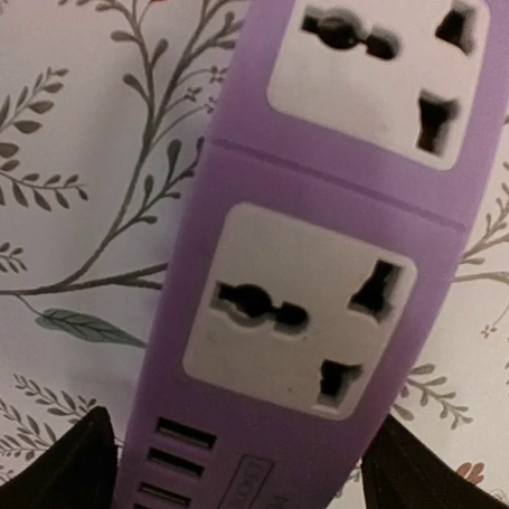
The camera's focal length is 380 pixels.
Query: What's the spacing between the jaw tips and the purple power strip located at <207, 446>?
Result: It's 2.7 cm.
